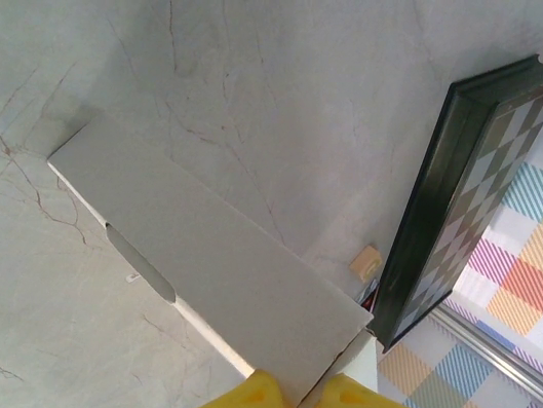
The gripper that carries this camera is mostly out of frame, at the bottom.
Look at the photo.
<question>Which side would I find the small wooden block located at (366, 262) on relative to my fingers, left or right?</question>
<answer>right</answer>
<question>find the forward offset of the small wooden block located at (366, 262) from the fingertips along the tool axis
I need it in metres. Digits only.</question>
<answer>0.281</answer>
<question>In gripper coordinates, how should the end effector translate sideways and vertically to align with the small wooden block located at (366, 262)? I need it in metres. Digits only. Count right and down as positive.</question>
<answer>[0.067, 0.114]</answer>
